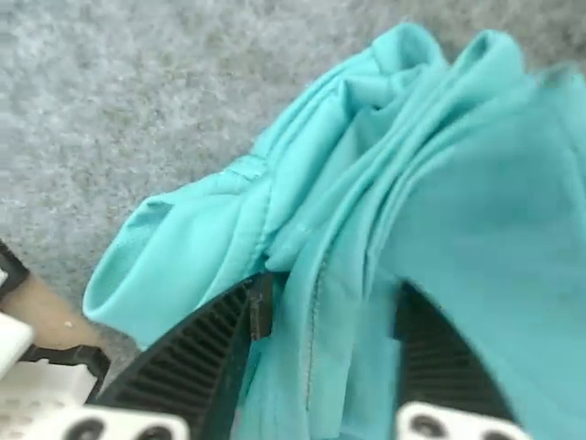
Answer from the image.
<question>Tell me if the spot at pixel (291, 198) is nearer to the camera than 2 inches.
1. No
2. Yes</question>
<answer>1. No</answer>
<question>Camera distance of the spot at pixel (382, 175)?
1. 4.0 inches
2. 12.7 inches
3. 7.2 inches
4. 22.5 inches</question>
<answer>1. 4.0 inches</answer>
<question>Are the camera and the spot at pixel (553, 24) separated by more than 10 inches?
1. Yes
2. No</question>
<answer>2. No</answer>
